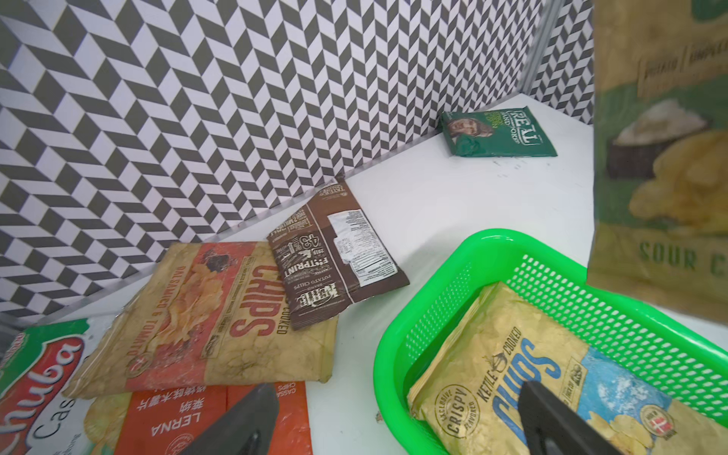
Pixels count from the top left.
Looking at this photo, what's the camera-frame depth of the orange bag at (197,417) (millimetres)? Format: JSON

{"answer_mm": 275}

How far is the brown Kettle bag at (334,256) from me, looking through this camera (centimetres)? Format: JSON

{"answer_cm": 38.2}

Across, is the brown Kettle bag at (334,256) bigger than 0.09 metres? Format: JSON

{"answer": true}

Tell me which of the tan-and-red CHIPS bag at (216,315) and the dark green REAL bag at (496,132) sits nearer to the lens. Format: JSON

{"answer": "tan-and-red CHIPS bag"}

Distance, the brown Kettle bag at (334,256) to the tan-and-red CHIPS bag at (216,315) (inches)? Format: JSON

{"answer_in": 6.6}

